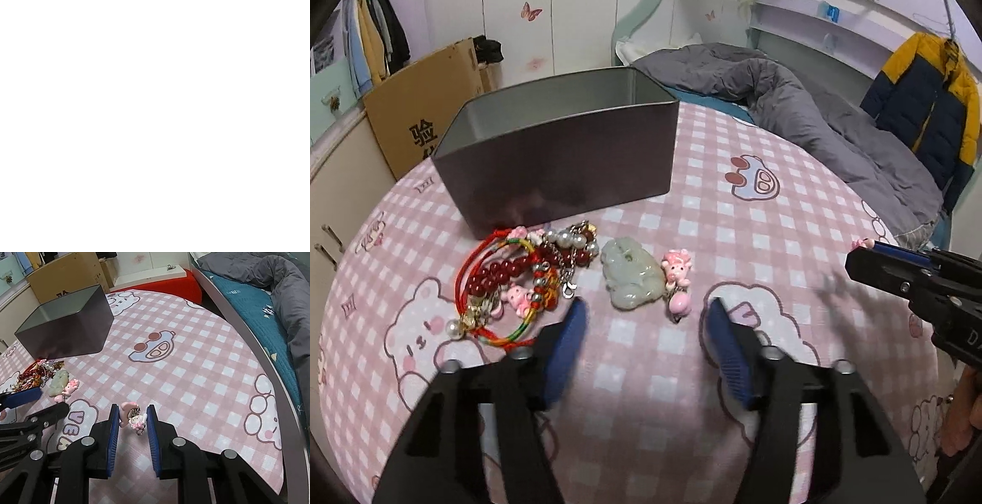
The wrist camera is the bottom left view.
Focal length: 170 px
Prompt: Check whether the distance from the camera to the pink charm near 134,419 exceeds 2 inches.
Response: Yes.

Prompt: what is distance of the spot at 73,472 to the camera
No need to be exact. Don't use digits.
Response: Two inches.

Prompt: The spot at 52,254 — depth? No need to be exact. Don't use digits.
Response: Thirty-nine inches.

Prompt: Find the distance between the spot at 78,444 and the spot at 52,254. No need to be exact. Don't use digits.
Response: Sixty-seven inches.

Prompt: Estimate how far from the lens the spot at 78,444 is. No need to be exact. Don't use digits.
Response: Three inches.

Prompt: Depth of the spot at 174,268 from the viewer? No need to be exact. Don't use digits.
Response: Fifty-one inches.

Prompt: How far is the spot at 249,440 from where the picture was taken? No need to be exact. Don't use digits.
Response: Five inches.

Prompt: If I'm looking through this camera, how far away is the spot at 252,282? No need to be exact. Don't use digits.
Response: Thirty-two inches.

